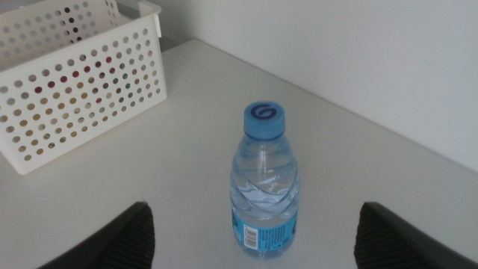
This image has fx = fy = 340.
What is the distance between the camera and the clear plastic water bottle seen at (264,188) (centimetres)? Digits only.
27.2
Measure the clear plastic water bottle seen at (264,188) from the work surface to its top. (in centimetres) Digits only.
16.3
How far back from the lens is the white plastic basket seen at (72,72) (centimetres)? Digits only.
41.1
